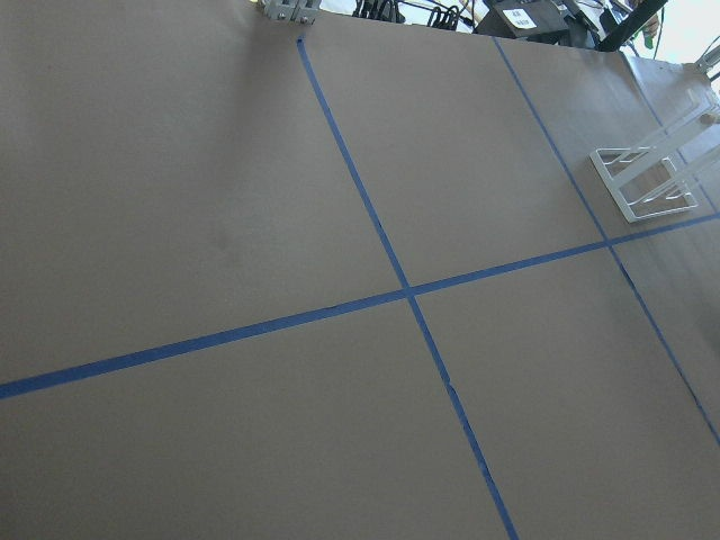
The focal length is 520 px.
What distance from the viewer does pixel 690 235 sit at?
0.91 m

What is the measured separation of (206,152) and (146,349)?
206 mm

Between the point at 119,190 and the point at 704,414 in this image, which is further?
the point at 704,414

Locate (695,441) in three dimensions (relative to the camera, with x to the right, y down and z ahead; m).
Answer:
(0.432, 0.217, 0.671)

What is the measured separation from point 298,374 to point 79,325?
0.17 metres

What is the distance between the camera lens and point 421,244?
592 mm

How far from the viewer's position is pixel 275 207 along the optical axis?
518 millimetres

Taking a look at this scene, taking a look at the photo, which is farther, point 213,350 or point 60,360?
point 213,350

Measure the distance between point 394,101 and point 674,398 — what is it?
537 mm

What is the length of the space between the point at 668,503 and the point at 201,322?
56.0cm

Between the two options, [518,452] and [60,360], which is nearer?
[60,360]

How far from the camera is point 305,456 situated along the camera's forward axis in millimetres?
425

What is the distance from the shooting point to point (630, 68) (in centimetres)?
111.7

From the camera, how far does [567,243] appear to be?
0.73 m

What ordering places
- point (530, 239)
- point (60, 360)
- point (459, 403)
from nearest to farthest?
point (60, 360) → point (459, 403) → point (530, 239)

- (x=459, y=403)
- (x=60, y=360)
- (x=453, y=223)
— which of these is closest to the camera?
(x=60, y=360)

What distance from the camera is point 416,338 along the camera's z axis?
1.740ft

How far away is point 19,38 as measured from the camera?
46.6 cm

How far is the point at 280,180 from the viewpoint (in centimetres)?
53.7

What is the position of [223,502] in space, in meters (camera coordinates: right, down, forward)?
(-0.100, 0.167, 0.382)

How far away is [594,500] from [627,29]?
109.1cm

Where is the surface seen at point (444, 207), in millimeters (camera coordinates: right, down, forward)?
(103, -80, 638)
